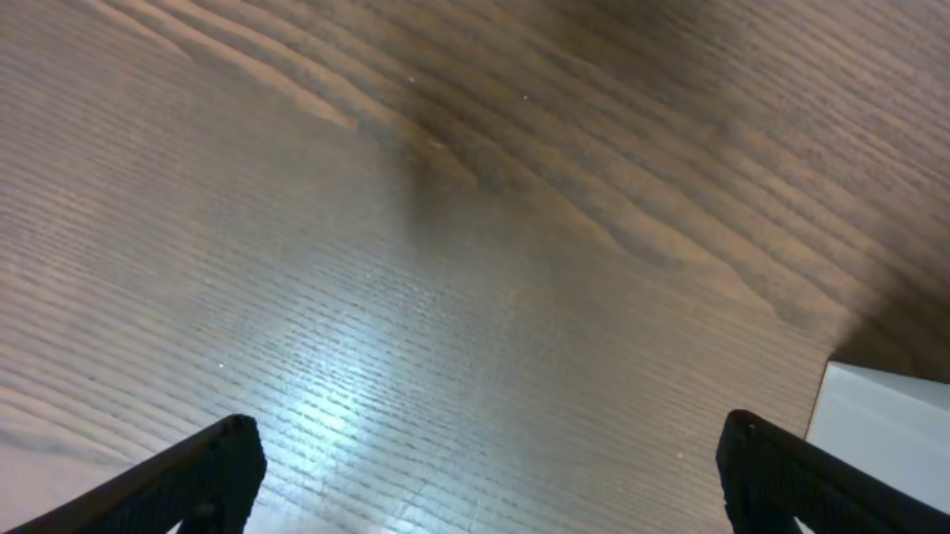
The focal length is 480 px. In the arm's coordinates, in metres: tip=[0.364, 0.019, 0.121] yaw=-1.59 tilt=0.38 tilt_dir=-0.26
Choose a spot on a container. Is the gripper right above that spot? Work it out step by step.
Container: pixel (891, 430)
Where the gripper would land: (448, 315)
Error right in the image ≈ 0.188 m
Error up in the image ≈ -0.042 m
Image right, in the arm's axes = (cos(yaw), sin(yaw)) = (cos(-1.59), sin(-1.59)) = (-0.019, -1.000)
Image up, in the arm's axes = (-sin(yaw), cos(yaw)) = (1.000, -0.019)
Move = error right × image right + error up × image up = 0.188 × (-0.019, -1.000) + (-0.042) × (1.000, -0.019) = (-0.046, -0.187) m
New position = tip + move = (0.364, 0.019) + (-0.046, -0.187) = (0.318, -0.168) m
Distance to move = √((-0.046)² + (-0.187)²) = 0.193 m
Lined up (within 0.02 m)? 0.193 ≥ 0.02, so no
